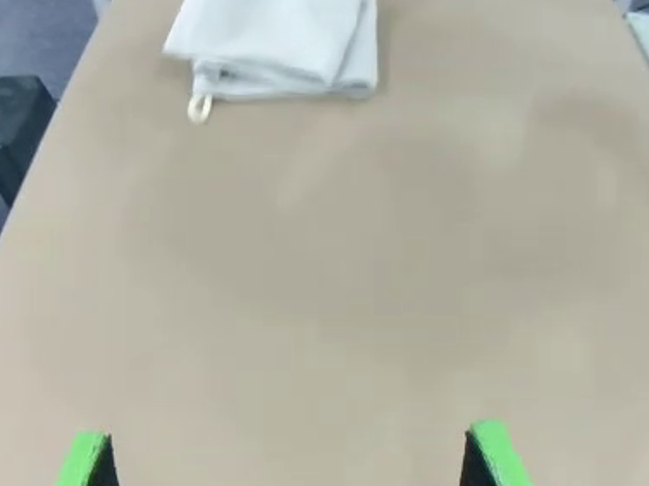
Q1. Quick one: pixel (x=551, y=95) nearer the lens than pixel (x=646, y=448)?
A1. no

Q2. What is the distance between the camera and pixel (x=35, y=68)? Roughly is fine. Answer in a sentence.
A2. In this image, the depth of pixel (x=35, y=68) is roughly 206 cm.

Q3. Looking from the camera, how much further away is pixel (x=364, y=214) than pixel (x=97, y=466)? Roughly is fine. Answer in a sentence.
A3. Compared with pixel (x=97, y=466), pixel (x=364, y=214) is farther from the lens by 36 cm.

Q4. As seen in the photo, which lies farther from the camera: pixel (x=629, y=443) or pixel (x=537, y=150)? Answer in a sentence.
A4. Of the pair pixel (x=629, y=443) and pixel (x=537, y=150), the one farther out is pixel (x=537, y=150).

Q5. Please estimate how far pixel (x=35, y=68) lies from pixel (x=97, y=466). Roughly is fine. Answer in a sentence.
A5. A straight line from pixel (x=35, y=68) to pixel (x=97, y=466) would be 230 cm long.

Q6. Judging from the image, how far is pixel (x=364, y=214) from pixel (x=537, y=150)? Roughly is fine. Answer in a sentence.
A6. A string stretched from pixel (x=364, y=214) to pixel (x=537, y=150) would measure 17 cm.

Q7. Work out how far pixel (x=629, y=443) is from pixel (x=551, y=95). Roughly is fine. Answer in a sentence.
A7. As the crow flies, pixel (x=629, y=443) to pixel (x=551, y=95) is 33 cm.

